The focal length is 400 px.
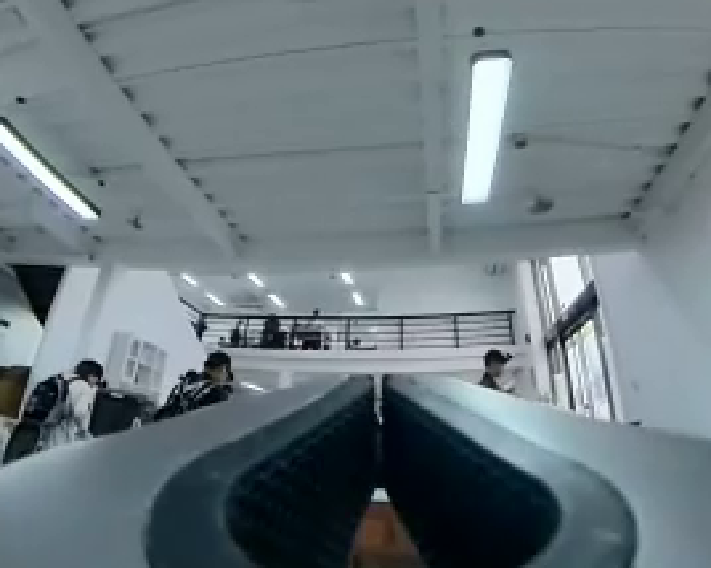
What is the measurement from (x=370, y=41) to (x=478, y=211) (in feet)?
6.22

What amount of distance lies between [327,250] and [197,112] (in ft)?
5.96

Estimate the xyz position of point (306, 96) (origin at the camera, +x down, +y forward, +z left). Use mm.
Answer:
(-1078, 2124, 298)

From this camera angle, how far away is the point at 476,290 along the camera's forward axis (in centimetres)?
636.0

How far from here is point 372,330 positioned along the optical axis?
6.60 metres

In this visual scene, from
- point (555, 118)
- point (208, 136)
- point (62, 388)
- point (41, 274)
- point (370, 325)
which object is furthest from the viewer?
point (370, 325)

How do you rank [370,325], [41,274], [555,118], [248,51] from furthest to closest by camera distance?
[370,325] > [41,274] > [555,118] > [248,51]

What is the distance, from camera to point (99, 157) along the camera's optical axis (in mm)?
2759

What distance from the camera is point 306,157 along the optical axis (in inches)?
104.98

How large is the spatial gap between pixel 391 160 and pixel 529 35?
4.147 ft

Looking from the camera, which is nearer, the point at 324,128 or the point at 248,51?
the point at 248,51

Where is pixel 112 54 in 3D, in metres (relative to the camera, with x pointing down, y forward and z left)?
(-1.243, 1.833, 1.441)

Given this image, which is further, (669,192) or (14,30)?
(669,192)

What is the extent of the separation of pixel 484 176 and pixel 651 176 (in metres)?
1.70

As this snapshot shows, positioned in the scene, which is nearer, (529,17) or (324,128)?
(529,17)

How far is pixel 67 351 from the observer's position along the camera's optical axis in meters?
3.98

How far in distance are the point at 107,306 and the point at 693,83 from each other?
5.65 m

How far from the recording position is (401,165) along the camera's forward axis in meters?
2.70

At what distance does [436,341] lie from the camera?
6.44m

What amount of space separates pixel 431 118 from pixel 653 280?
274.6cm

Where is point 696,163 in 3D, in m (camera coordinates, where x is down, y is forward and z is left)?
(-0.720, 2.204, -2.447)

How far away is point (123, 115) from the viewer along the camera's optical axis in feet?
7.07

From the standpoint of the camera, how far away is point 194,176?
2.95m
